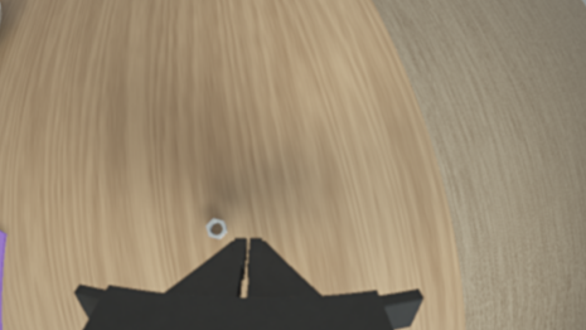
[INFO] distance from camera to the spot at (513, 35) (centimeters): 126
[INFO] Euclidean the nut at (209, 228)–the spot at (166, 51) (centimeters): 12
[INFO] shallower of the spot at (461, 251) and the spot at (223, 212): spot at (223, 212)
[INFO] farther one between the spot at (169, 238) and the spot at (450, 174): spot at (450, 174)
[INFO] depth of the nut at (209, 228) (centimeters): 14
